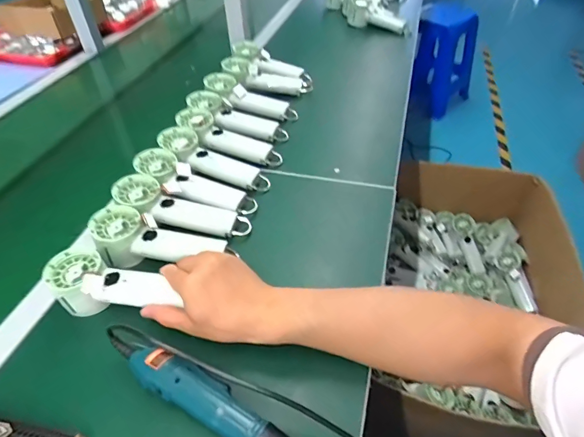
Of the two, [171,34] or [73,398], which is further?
[171,34]

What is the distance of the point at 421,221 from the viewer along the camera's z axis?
4.238 ft

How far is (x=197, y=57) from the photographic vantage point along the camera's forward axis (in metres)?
2.225

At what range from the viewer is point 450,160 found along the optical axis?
2258 mm

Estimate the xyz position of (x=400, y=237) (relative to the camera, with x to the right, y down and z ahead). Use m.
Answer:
(0.332, 0.057, 1.208)

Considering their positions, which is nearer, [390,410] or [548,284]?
[390,410]

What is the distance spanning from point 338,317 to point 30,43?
1200 mm

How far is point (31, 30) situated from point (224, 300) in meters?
1.175

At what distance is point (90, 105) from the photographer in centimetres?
121.5

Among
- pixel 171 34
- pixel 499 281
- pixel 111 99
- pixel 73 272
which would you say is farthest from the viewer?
pixel 171 34

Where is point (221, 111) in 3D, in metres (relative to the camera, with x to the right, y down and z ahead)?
(-0.134, -0.203, 0.751)

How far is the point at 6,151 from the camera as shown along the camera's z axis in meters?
1.093

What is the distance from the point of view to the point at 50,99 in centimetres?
112.6

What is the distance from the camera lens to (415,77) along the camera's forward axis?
92.91 inches

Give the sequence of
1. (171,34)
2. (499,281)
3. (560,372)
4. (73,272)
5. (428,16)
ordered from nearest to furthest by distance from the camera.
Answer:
(560,372) → (73,272) → (499,281) → (171,34) → (428,16)

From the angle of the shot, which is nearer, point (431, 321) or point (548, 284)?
point (431, 321)

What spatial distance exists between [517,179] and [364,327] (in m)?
0.992

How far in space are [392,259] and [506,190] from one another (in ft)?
1.333

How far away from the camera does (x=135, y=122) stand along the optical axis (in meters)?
1.283

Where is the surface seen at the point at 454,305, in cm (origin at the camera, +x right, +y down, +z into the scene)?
(15.1, 8.1, 36.6)

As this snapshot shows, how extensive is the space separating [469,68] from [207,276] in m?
2.626

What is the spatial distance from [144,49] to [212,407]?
2.203 meters

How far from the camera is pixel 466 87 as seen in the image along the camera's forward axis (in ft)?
8.212
